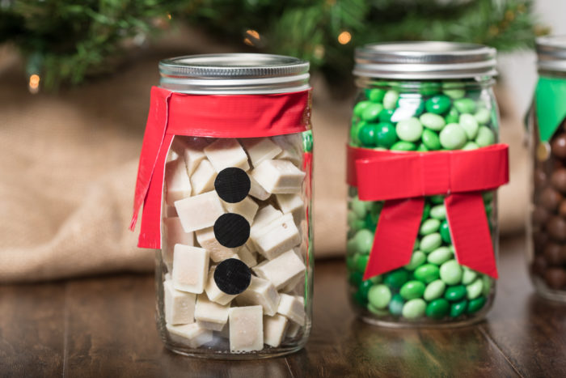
Q1. How long is the silver metal jar lid located at (234, 74)?
A1. roughly 8.6 centimetres

Q2. Ignoring perspective, which is bigger, the jar with green candy located at (421, 125) or the white candy cube located at (279, 176)?
A2. the jar with green candy

Q3. In this image, is the jar with green candy located at (421, 125) narrower than 5.5 centimetres?
A3. nope

Q4. Can you estimate how long the mason jar located at (229, 205) is?
A4. roughly 17.8 centimetres

Q5. Measure the mason jar located at (229, 205) to the white candy cube located at (279, 176), straight line.
A5. roughly 3.3 centimetres

Q6. Give the 3D distance separating the bow tail located at (470, 232) and the silver metal jar lid located at (234, 74).
A6. roughly 19.2 centimetres

